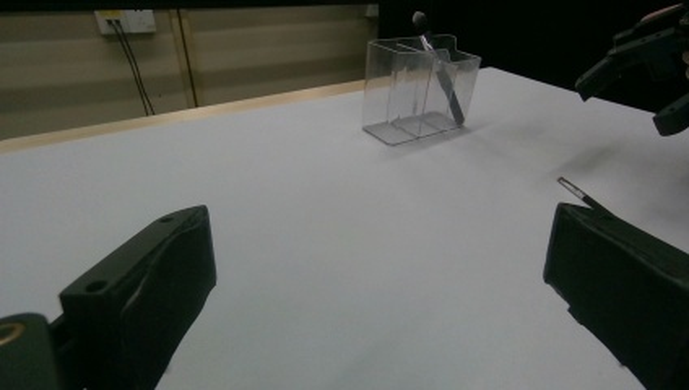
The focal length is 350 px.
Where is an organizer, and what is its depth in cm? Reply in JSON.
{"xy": [420, 78], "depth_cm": 36.4}
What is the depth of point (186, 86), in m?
1.395
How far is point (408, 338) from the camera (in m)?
0.196
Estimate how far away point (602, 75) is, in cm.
34.5
